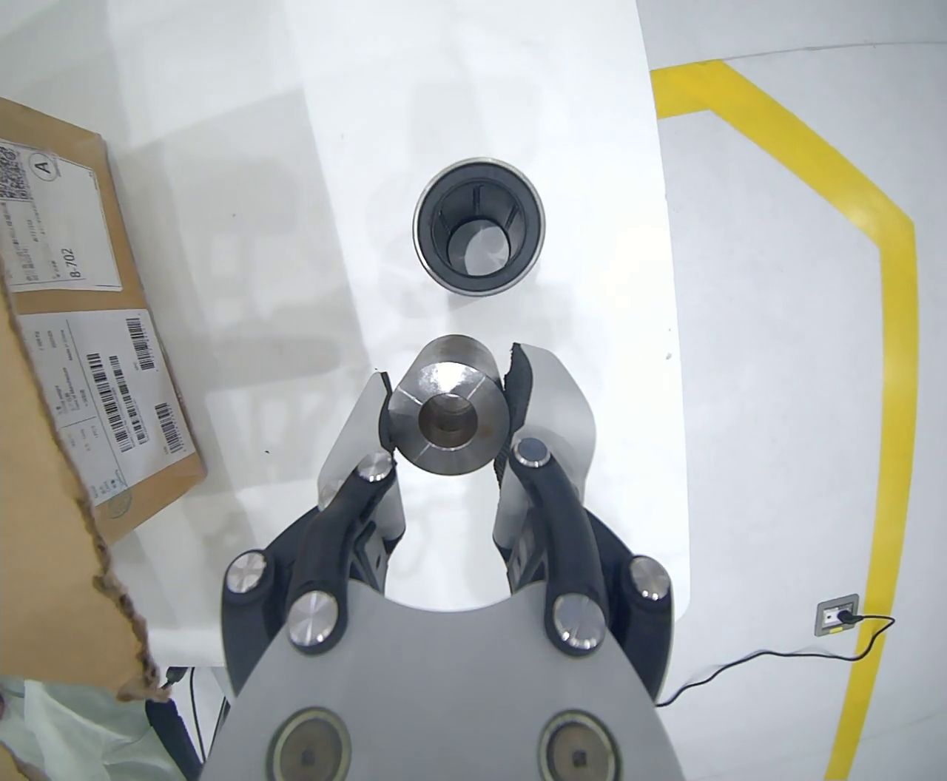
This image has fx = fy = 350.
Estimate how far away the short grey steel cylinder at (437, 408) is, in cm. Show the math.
Physical size ~ 3.4 cm
Endpoints: (391, 421), (502, 392)
Apparent size = sqrt((502 - 391)**2 + (421 - 392)**2) = 115 px
Depth = focal length * physical size / apparent size = 350 * 3.4 / 115 = 10.3 cm
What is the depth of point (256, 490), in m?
0.251
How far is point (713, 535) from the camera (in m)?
0.838
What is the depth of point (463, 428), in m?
0.103
